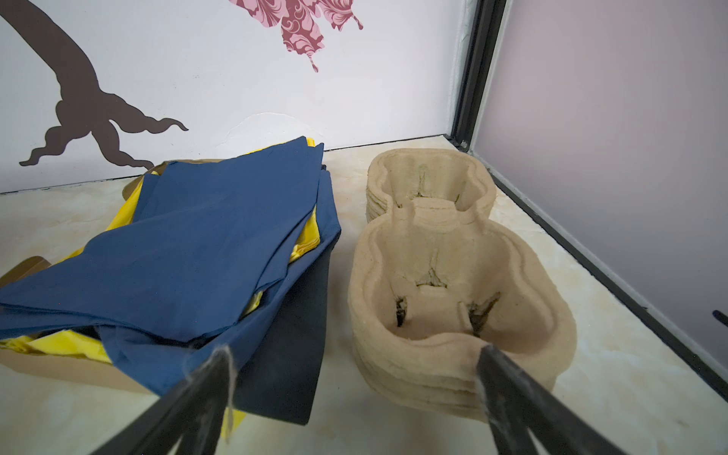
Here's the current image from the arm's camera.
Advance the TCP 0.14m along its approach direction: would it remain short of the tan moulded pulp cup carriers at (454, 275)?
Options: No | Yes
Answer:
No
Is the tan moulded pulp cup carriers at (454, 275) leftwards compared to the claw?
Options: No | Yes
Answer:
No
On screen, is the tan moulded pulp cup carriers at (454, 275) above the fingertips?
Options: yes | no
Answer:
yes
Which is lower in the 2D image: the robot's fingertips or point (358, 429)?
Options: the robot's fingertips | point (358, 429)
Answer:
point (358, 429)
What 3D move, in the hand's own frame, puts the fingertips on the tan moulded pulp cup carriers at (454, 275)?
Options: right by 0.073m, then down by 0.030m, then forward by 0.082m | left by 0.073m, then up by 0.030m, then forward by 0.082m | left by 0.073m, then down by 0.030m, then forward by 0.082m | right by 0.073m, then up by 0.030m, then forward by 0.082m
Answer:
right by 0.073m, then down by 0.030m, then forward by 0.082m
